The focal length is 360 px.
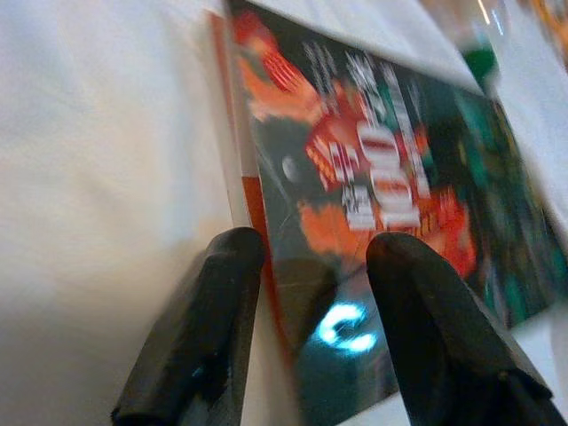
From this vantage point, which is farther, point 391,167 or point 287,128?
point 391,167

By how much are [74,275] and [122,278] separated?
1.0 centimetres

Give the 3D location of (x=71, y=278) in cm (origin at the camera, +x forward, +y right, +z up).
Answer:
(8.2, -4.9, -1.4)

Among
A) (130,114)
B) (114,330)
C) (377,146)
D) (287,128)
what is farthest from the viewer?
(377,146)

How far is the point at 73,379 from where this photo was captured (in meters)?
0.077

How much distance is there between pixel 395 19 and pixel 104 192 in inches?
8.08

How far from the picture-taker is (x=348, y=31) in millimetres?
177

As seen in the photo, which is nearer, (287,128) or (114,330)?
(114,330)

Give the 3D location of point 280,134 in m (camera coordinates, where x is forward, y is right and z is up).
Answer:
(0.123, -0.003, 0.027)

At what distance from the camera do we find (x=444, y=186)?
0.166 m

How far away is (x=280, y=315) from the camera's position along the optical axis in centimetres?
10.2

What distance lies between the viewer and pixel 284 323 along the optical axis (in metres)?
0.102

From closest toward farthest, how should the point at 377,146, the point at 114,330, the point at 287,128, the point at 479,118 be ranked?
the point at 114,330 < the point at 287,128 < the point at 377,146 < the point at 479,118

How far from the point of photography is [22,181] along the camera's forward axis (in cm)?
8.4

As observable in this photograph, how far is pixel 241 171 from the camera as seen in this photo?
0.115 metres

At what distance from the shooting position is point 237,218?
11.0cm

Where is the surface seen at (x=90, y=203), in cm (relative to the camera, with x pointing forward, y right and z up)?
(9.0, -5.0, 0.3)

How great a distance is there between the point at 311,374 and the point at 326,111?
0.092 metres

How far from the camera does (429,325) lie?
2.58 inches

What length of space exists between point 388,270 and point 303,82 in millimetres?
83

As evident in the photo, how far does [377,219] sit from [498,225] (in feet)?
0.291

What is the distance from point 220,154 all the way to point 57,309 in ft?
0.200

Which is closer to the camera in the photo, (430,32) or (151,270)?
(151,270)
